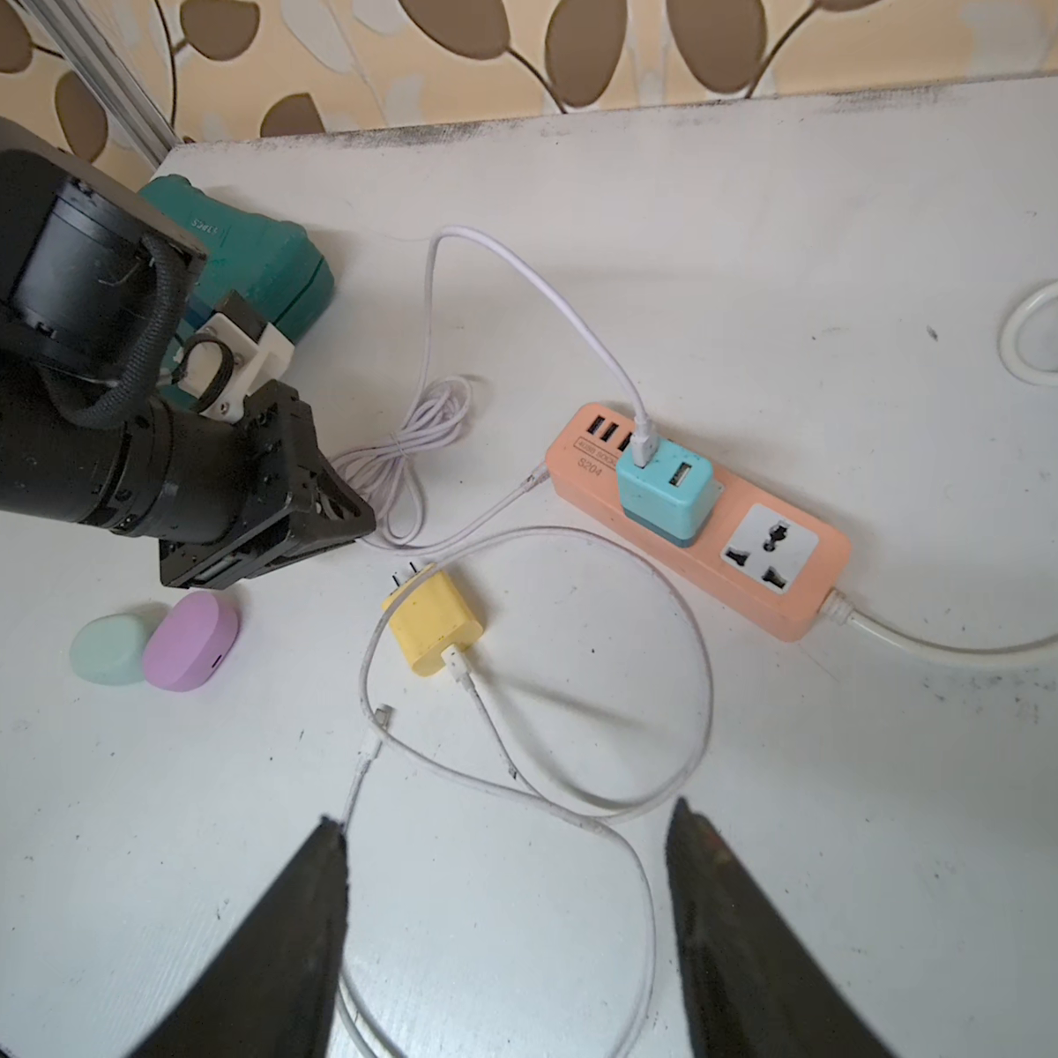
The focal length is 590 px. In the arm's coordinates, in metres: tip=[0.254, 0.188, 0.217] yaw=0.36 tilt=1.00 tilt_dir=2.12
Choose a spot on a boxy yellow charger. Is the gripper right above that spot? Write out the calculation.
Boxy yellow charger: pixel (434, 624)
Going straight down, the gripper lands at: (630, 873)
Error right in the image ≈ -0.093 m
Error up in the image ≈ 0.110 m
Image right, in the arm's axes = (cos(yaw), sin(yaw)) = (cos(0.36), sin(0.36)) = (0.936, 0.352)
Image up, in the arm's axes = (-sin(yaw), cos(yaw)) = (-0.352, 0.936)
Move = error right * image right + error up * image up = -0.093 * (0.936, 0.352) + 0.110 * (-0.352, 0.936) = (-0.126, 0.070) m
New position = tip + move = (0.254, 0.188) + (-0.126, 0.070) = (0.128, 0.258) m
Length of the move = sqrt((-0.126)^2 + 0.070^2) = 0.144 m
Lined up (within 0.02 m)? 0.144 >= 0.02, so no
